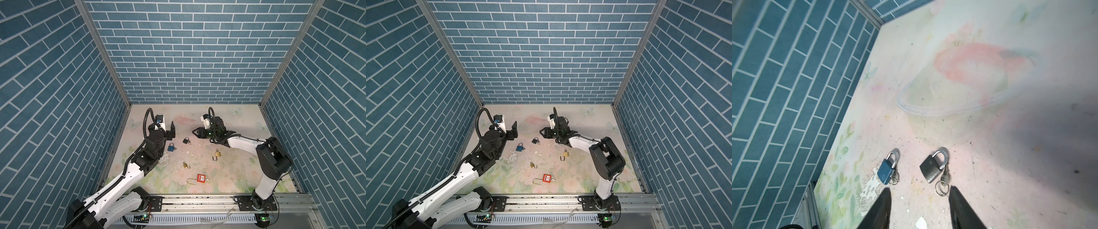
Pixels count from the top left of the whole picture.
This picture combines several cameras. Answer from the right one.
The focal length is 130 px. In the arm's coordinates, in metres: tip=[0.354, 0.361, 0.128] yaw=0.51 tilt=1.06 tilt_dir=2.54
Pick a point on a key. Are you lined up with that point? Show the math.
Key: pixel (945, 178)
Spot straight below the gripper: (969, 188)
Gap right in the picture: about -0.034 m
Gap up in the picture: about 0.012 m
Picture right, in the arm's axes = (cos(yaw), sin(yaw)) = (cos(0.51), sin(0.51)) = (0.873, 0.488)
Picture up, in the arm's axes = (-sin(yaw), cos(yaw)) = (-0.488, 0.873)
Move = gap right * picture right + gap up * picture up = -0.034 * (0.873, 0.488) + 0.012 * (-0.488, 0.873) = (-0.036, -0.006) m
New position = tip + move = (0.354, 0.361) + (-0.036, -0.006) = (0.318, 0.355) m
Distance to move = sqrt((-0.036)^2 + (-0.006)^2) = 0.036 m
Lined up (within 0.02 m)? 0.036 >= 0.02, so no
